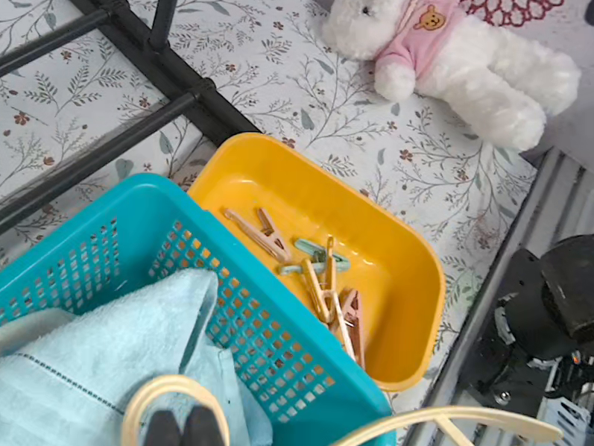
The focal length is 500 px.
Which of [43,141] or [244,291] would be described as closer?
[244,291]

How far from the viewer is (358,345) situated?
50.8cm

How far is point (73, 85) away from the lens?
1.716 feet

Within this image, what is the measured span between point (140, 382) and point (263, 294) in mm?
109

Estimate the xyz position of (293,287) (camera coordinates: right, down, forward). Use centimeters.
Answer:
(-1.0, 5.7, 51.4)

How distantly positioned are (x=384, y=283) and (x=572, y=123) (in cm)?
39.8

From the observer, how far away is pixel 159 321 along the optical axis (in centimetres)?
34.1

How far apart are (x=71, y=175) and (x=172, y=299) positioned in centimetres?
18.6

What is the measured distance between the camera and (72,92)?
51.8 centimetres

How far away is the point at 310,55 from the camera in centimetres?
69.6

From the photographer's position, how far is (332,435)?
0.404 metres

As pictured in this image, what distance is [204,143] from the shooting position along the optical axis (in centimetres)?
55.8

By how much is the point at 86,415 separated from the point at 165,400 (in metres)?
0.049

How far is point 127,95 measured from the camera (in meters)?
0.546

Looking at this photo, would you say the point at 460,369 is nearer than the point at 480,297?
Yes

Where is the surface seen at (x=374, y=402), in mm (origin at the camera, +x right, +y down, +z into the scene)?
(47, 113, 383)

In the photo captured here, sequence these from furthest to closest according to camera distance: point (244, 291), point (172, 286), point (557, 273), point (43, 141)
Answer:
point (557, 273)
point (43, 141)
point (244, 291)
point (172, 286)

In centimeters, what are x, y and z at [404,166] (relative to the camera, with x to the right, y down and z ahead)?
(12.5, -6.9, 66.0)

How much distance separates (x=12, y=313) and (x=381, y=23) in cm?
56.4

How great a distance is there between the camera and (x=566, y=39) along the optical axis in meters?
0.712

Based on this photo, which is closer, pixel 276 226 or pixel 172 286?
pixel 172 286

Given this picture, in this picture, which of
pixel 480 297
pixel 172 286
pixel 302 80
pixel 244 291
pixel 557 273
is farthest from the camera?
pixel 302 80

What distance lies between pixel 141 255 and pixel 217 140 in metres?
0.181
